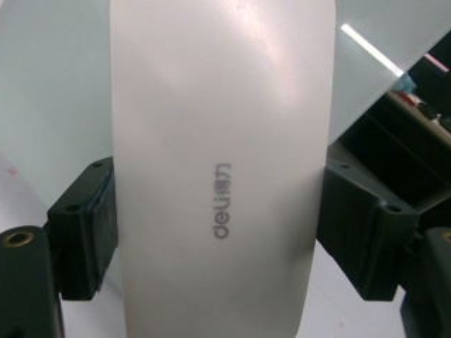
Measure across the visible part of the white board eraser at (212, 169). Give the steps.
True size ≈ 5.9 cm
Edges: (116, 169), (322, 169)
Size in the image = 322 − 116 = 206 px
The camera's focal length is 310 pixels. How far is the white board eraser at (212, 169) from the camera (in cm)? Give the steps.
Distance = focal length × true size ÷ size in the image = 310 × 5.9 ÷ 206 = 8.9 cm
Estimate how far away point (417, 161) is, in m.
1.31
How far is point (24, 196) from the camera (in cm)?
20.6
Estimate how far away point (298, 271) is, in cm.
9.3
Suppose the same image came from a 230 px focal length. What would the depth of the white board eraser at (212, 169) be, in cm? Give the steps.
Distance = focal length × true size ÷ size in the image = 230 × 5.9 ÷ 206 = 6.6 cm
